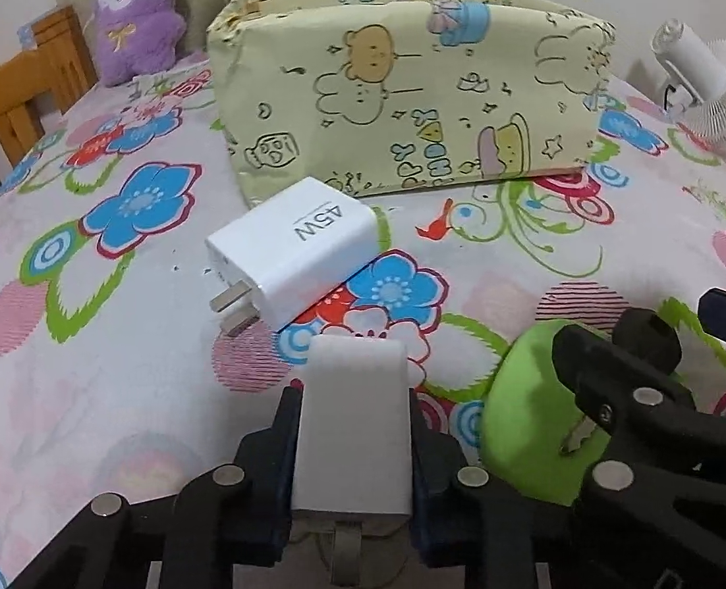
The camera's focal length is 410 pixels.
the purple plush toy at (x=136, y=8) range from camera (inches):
14.3
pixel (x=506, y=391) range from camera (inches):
4.9
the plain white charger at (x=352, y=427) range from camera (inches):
3.5
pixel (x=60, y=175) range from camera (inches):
10.4
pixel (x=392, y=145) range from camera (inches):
7.0
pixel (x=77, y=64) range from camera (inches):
16.9
